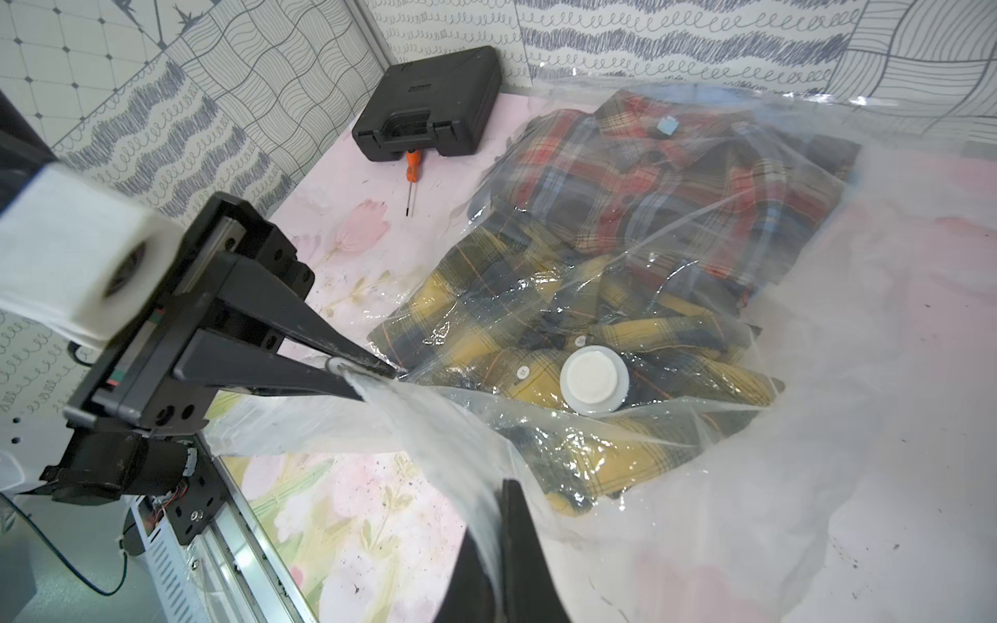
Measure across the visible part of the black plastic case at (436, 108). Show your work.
Physical span ~ 25.5 cm
Edges: (354, 125), (496, 96)
Span in pixels = sqrt((496 - 354)**2 + (125 - 96)**2) = 145 px
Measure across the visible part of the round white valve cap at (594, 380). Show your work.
Physical span ~ 5.1 cm
Edges: (560, 380), (628, 380)
Span in pixels = 628 - 560 = 68 px
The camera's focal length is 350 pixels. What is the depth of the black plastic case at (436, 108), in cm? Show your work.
Distance from the camera = focal length * physical span / span in pixels = 350 * 25.5 / 145 = 61.6 cm
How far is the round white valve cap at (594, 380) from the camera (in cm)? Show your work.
Distance from the camera = focal length * physical span / span in pixels = 350 * 5.1 / 68 = 26.2 cm
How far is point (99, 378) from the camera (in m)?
0.13
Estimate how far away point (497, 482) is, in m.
0.09
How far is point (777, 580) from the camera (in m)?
0.26
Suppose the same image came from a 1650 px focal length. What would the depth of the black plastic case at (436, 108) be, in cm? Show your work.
Distance from the camera = focal length * physical span / span in pixels = 1650 * 25.5 / 145 = 290.2 cm
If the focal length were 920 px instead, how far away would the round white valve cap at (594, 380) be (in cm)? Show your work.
Distance from the camera = focal length * physical span / span in pixels = 920 * 5.1 / 68 = 69.0 cm
